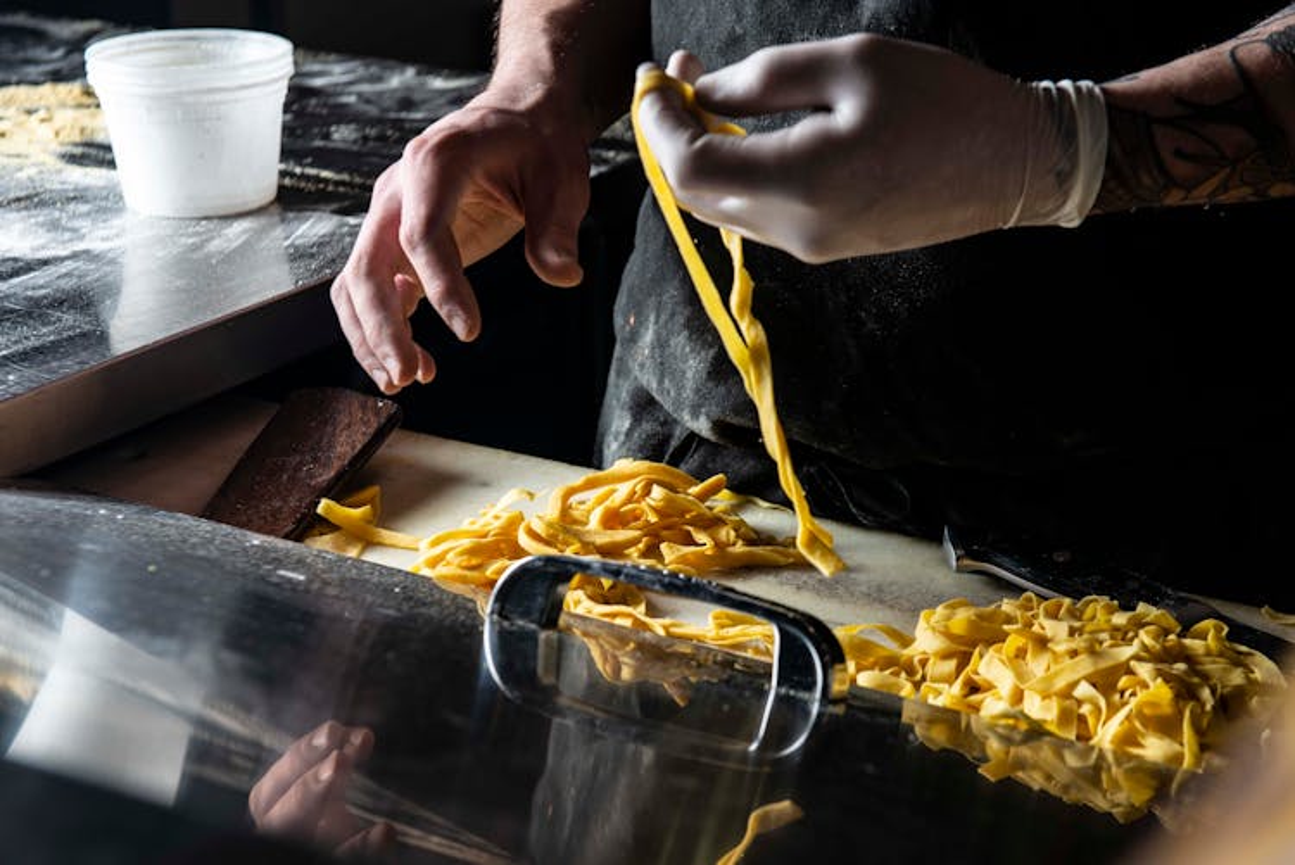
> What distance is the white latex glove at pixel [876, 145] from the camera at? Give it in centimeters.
83 cm.
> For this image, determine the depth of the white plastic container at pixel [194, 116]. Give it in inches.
52 in.
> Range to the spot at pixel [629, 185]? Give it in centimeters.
152 cm.
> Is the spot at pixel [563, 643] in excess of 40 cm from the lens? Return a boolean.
True
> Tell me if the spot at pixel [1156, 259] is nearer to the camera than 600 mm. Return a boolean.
False
